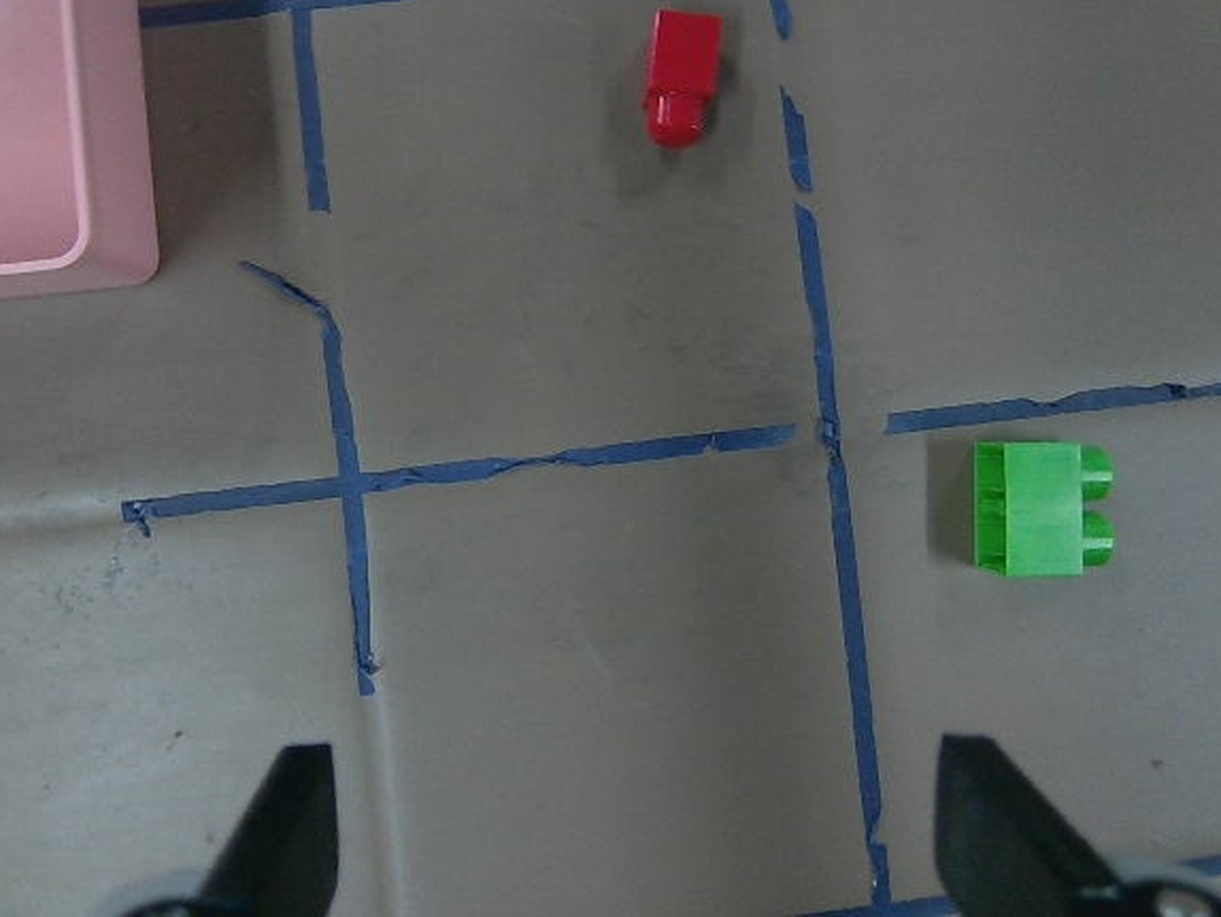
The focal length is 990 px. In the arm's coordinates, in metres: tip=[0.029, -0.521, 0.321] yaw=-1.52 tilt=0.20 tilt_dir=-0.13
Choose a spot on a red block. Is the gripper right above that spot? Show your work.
Red block: pixel (681, 71)
Going straight down, the gripper lands at: (562, 584)
Offset right in the image ~ 0.059 m
Offset up in the image ~ 0.237 m
Image right, in the arm's axes = (cos(yaw), sin(yaw)) = (cos(-1.52), sin(-1.52)) = (0.051, -0.999)
Image up, in the arm's axes = (-sin(yaw), cos(yaw)) = (0.999, 0.051)
Move = offset right * image right + offset up * image up = 0.059 * (0.051, -0.999) + 0.237 * (0.999, 0.051) = (0.240, -0.047) m
Goal = tip + move = (0.029, -0.521) + (0.240, -0.047) = (0.269, -0.568) m
Length of the move = sqrt(0.240**2 + (-0.047)**2) = 0.245 m
Lined up (within 0.02 m)? 0.245 >= 0.02, so no
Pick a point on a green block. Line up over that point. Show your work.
Green block: pixel (1039, 509)
Going straight down, the gripper lands at: (562, 584)
Offset right in the image ~ 0.221 m
Offset up in the image ~ 0.031 m
Image right, in the arm's axes = (cos(yaw), sin(yaw)) = (cos(-1.52), sin(-1.52)) = (0.051, -0.999)
Image up, in the arm's axes = (-sin(yaw), cos(yaw)) = (0.999, 0.051)
Move = offset right * image right + offset up * image up = 0.221 * (0.051, -0.999) + 0.031 * (0.999, 0.051) = (0.042, -0.219) m
Goal = tip + move = (0.029, -0.521) + (0.042, -0.219) = (0.071, -0.740) m
Length of the move = sqrt(0.042**2 + (-0.219)**2) = 0.223 m
Lined up already (within 0.02 m)? 0.223 >= 0.02, so no
